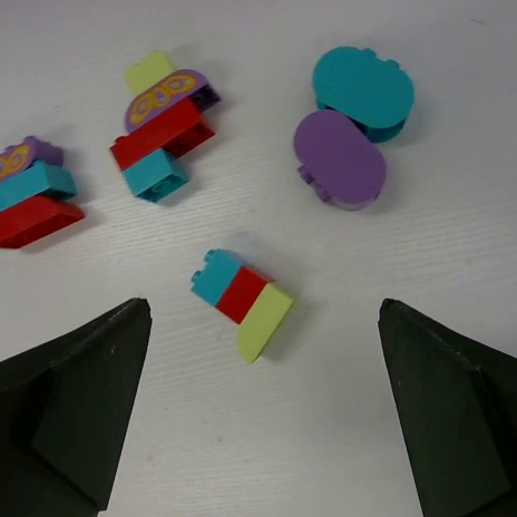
How much distance separates the camera from the pale yellow-green lego at x=272, y=304?
Options: 26.0cm | 181.7cm | 49.8cm | 95.1cm
=> 26.0cm
Find the true width of the pale yellow-green lego at x=272, y=304.
Options: 1.9cm | 3.1cm
=> 1.9cm
how long is the thing, the pale yellow-green lego at x=272, y=304
Options: 17.0cm | 6.9cm | 4.4cm | 10.9cm
=> 4.4cm
